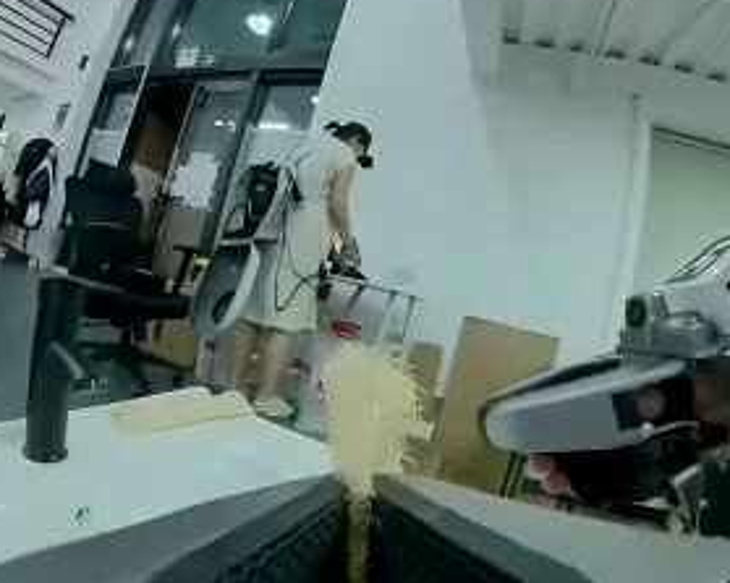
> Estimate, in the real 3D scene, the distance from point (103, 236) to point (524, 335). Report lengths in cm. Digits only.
240
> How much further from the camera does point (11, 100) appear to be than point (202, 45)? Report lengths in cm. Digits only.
60
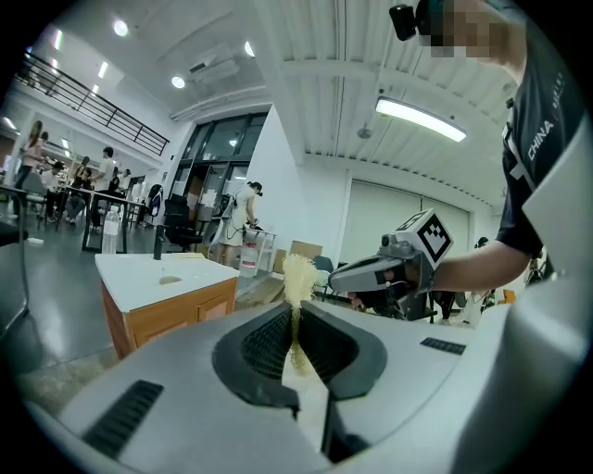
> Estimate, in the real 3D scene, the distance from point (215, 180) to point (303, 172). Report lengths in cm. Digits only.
270
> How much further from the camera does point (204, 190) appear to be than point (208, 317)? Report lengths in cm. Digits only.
320
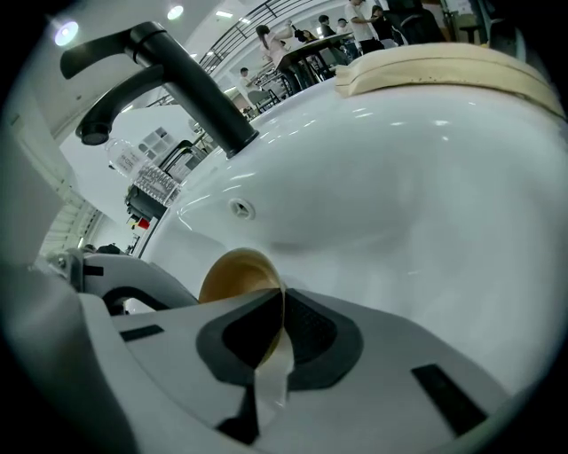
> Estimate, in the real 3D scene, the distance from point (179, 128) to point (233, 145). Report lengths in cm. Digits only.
485
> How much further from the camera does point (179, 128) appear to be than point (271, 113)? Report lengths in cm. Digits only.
268
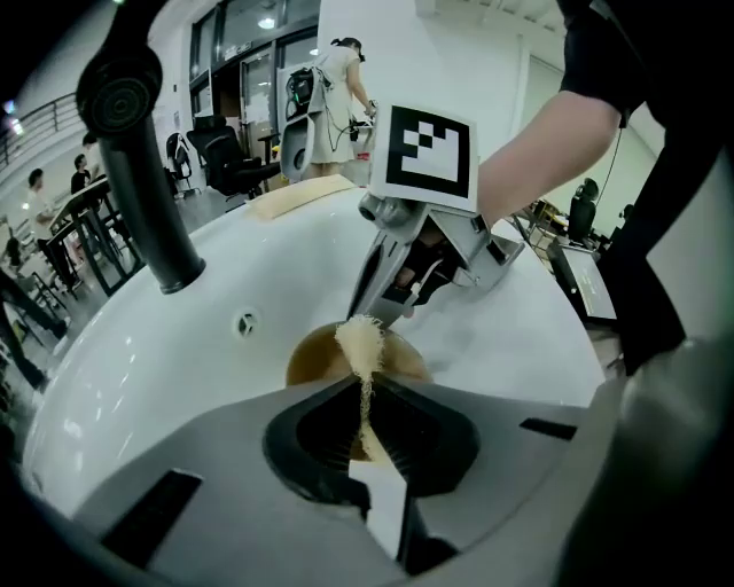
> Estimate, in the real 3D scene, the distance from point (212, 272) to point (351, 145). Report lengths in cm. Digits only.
157
